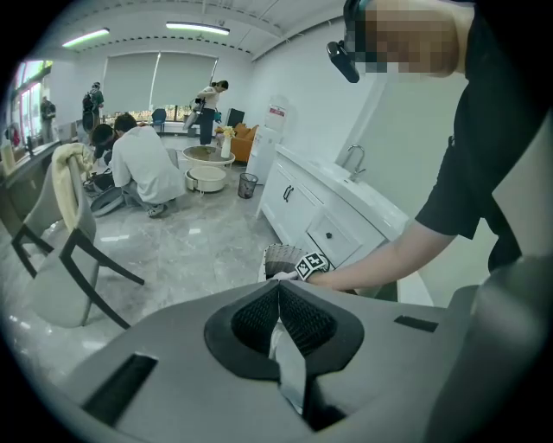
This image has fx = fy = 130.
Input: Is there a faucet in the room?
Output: Yes, there is a faucet at the sink on the white counter.
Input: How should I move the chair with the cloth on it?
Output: Hold the chair by its frame and lift it rather than dragging it, keeping the draped cloth from slipping off.
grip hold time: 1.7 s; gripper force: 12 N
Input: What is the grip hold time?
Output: 1.7 s
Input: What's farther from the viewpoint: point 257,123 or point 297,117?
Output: point 257,123
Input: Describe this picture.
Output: A fisheye view over a gray gripper shows a bright room with a person in a black shirt reaching down beside a white sink cabinet, a chair on the left, and several other people in the background.
